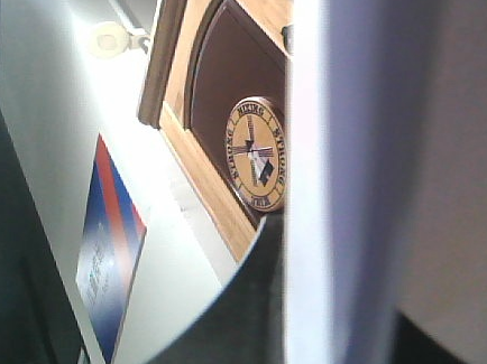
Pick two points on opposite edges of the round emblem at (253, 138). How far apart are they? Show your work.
Actual size ≈ 15.6 cm
Endpoints: (251, 96), (259, 210)
Apparent size = √((259 - 251)² + (210 - 96)²) = 114 px
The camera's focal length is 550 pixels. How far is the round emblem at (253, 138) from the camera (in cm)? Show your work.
Depth = focal length × actual size / apparent size = 550 × 15.6 / 114 = 75.3 cm
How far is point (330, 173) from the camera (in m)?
0.069
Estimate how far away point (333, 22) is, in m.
0.068
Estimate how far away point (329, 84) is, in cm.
6.8
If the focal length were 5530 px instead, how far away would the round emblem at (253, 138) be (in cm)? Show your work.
Depth = focal length × actual size / apparent size = 5530 × 15.6 / 114 = 756.7 cm
